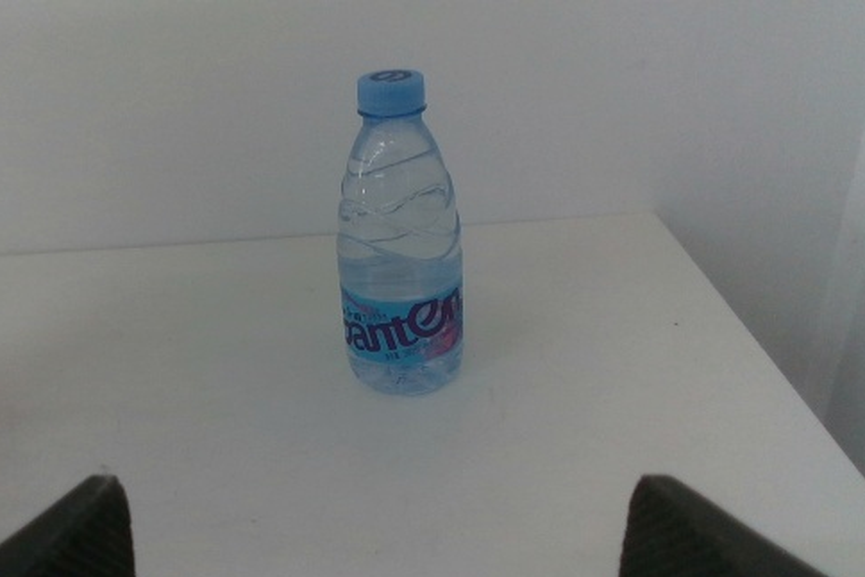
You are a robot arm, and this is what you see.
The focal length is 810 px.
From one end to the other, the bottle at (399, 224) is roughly 16.5 cm.
